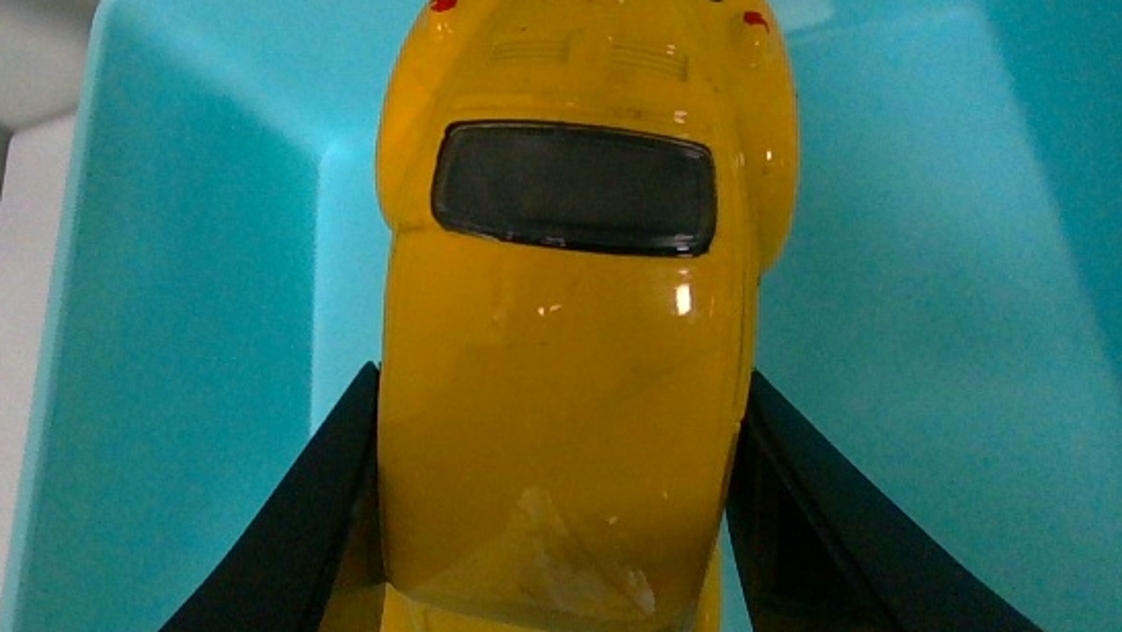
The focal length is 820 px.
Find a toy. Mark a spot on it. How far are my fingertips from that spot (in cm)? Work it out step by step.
Where the fingertips would meet: pixel (536, 369), depth ≈ 10.2 cm
Toy: pixel (591, 124), depth ≈ 7.7 cm
Ahead = object depth − fingertip depth = 7.7 − 10.2 = -2.5 cm
Right of the fingertips ≈ 0.3 cm
Down from the fingertips ≈ -2.8 cm
Total distance = √(ahead² + right² + down²) = √((-2.5)² + 0.3² + (-2.8)²) = 3.8 cm
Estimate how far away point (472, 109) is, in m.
0.08
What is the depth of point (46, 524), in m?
0.17
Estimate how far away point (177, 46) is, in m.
0.23
